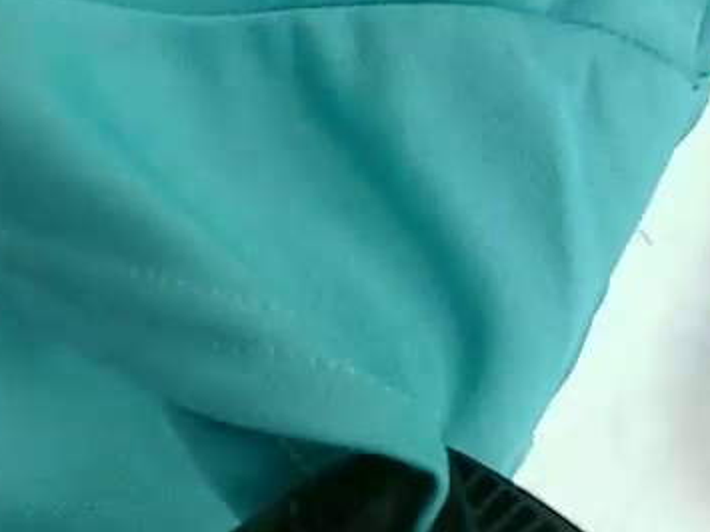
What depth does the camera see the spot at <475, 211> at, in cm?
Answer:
15.5 cm.
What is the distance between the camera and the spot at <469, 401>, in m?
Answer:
0.155 m.
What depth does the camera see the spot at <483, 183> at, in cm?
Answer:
15.5 cm.
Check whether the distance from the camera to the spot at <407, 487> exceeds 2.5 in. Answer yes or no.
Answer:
Yes.
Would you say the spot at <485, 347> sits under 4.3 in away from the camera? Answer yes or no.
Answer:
No.
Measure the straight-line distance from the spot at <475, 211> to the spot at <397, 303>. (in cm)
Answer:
2.1 cm.
